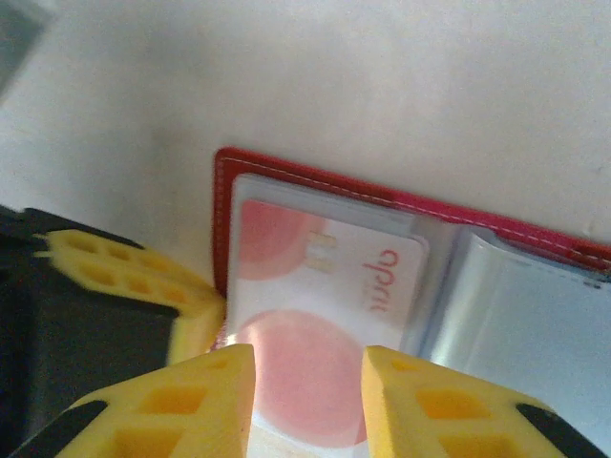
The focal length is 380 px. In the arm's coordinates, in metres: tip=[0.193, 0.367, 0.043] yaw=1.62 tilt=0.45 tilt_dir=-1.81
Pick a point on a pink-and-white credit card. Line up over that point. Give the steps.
Pink-and-white credit card: at (315, 286)
Spot straight below the gripper: (339, 318)
Gap right in the picture ~ -0.008 m
Gap up in the picture ~ 0.008 m
Picture right, in the arm's axes = (cos(yaw), sin(yaw)) = (cos(1.62), sin(1.62)) = (-0.049, 0.999)
Picture up, in the arm's axes = (-sin(yaw), cos(yaw)) = (-0.999, -0.049)
Move = gap right * picture right + gap up * picture up = -0.008 * (-0.049, 0.999) + 0.008 * (-0.999, -0.049) = (-0.008, -0.008) m
New position = tip + move = (0.193, 0.367) + (-0.008, -0.008) = (0.185, 0.359) m
Distance to move = sqrt((-0.008)**2 + (-0.008)**2) = 0.011 m
Lined up to begin with (within 0.02 m)? 0.011 < 0.02, so yes
